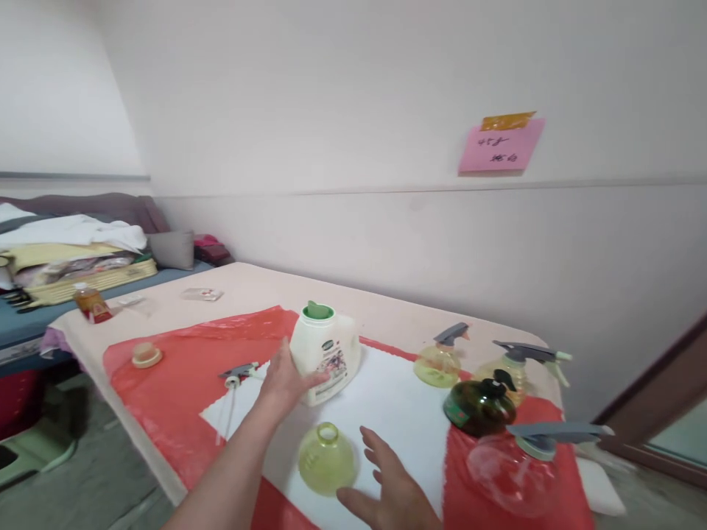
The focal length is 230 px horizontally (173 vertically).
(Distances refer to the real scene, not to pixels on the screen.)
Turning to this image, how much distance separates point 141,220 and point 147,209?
0.12 m

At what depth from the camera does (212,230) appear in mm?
1269

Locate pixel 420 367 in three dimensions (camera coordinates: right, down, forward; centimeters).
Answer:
(13.8, 30.7, 58.0)

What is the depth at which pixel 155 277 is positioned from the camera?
94.5cm

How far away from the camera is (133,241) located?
88.2 cm

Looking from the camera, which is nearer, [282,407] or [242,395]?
[282,407]

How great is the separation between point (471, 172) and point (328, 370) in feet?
2.51

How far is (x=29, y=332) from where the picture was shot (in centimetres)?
58.4

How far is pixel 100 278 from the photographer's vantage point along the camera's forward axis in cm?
72.3

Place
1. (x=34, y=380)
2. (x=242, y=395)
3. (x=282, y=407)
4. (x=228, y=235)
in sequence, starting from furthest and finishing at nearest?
(x=228, y=235)
(x=34, y=380)
(x=242, y=395)
(x=282, y=407)

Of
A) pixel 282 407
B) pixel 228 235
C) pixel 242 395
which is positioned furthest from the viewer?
pixel 228 235

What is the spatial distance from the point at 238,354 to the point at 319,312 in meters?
0.35

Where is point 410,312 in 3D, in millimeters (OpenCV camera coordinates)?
(169, 204, 829)

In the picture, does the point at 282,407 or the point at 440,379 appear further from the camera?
the point at 440,379

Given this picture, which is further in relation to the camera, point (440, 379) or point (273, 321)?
point (273, 321)

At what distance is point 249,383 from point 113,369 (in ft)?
1.08

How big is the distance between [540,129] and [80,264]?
158.4 cm

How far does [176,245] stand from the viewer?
3.405ft

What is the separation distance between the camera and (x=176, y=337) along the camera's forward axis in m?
0.54

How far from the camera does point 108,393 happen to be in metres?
0.40

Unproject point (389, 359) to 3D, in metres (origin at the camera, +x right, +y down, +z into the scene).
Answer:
(0.077, 0.302, 0.602)

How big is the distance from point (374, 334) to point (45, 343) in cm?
115.5

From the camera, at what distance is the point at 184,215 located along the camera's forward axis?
125.4 cm
